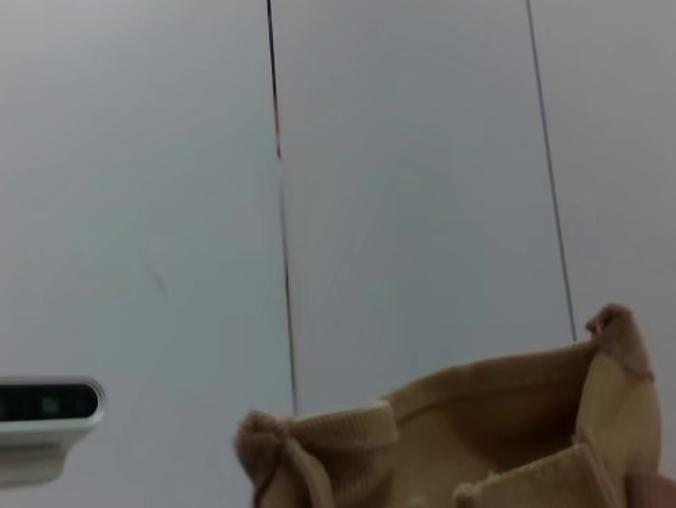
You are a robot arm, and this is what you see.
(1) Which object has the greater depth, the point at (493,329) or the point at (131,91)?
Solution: The point at (131,91).
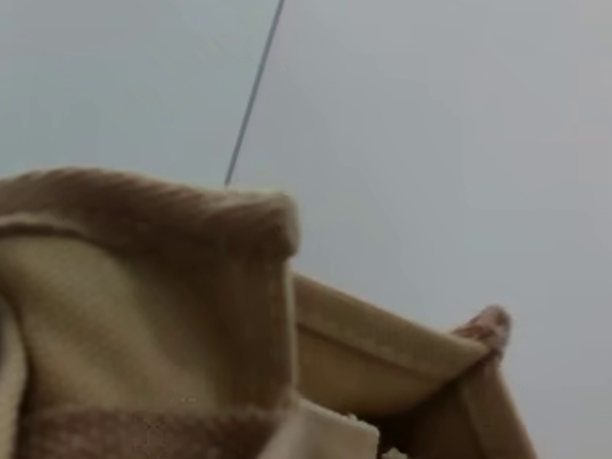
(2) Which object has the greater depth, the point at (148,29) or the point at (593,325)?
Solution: The point at (148,29).
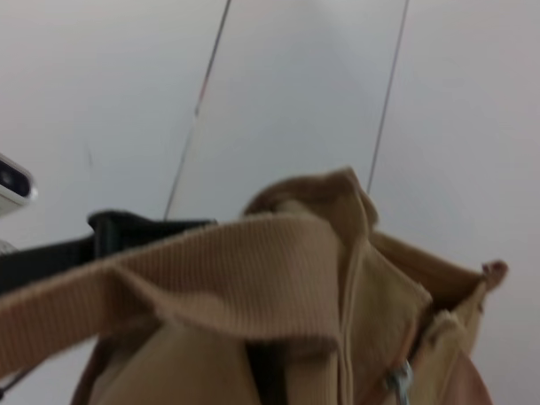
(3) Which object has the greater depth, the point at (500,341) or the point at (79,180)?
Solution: The point at (79,180).
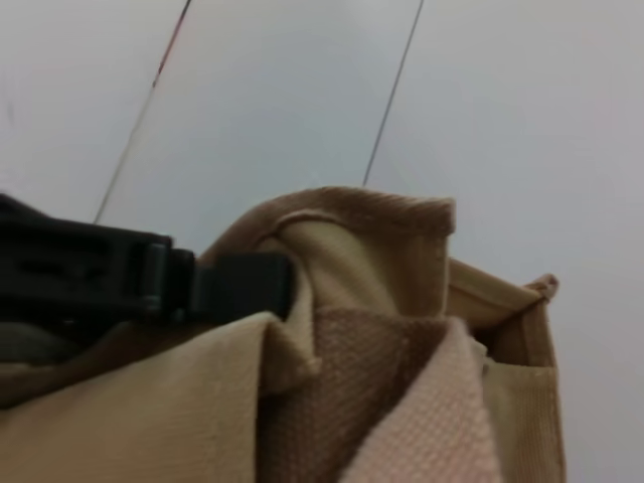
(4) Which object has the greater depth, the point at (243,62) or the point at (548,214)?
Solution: The point at (243,62).
